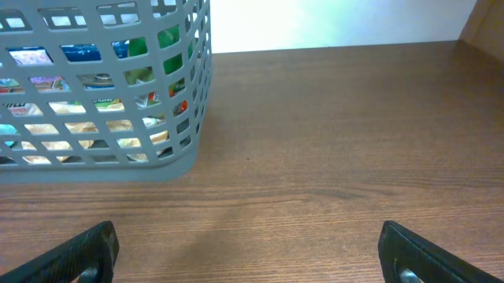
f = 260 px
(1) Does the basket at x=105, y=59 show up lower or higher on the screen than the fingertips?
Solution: higher
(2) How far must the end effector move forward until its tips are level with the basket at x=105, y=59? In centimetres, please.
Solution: 12
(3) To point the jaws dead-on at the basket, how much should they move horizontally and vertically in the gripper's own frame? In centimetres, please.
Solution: left: 10 / up: 5
